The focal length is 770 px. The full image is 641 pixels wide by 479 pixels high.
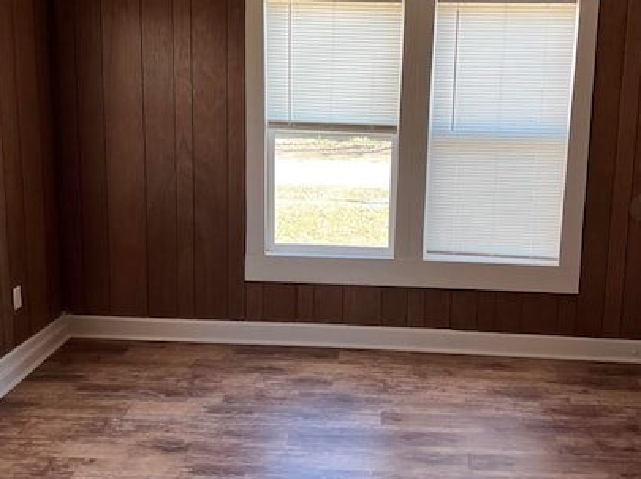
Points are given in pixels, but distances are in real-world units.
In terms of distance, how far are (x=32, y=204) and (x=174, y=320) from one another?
1018mm

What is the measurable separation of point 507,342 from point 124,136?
2.42 m

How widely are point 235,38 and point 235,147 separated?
0.58 meters

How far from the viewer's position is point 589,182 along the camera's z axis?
4.02 metres

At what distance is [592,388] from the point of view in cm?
387

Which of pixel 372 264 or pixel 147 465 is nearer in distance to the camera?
pixel 147 465

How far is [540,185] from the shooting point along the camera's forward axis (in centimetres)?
408

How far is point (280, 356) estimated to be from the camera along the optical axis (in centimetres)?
427

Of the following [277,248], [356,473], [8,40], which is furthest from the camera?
[277,248]

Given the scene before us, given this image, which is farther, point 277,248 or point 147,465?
point 277,248

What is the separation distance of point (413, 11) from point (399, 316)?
1.67m

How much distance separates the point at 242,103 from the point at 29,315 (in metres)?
1.57

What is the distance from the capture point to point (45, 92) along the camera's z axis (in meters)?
4.09

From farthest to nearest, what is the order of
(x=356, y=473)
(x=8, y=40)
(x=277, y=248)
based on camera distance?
(x=277, y=248) → (x=8, y=40) → (x=356, y=473)

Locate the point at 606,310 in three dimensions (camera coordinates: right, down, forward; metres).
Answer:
(1.58, 0.39, 4.18)

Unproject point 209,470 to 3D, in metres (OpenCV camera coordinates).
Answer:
(-0.44, 0.92, 3.11)

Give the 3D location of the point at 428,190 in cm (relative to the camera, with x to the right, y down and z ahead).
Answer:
(59, -27, 415)

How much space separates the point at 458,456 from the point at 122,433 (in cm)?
145

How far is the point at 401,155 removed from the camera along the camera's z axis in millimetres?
4102

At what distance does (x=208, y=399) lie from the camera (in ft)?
12.3

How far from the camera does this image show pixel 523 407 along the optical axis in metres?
3.67

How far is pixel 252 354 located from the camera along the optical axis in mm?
4284
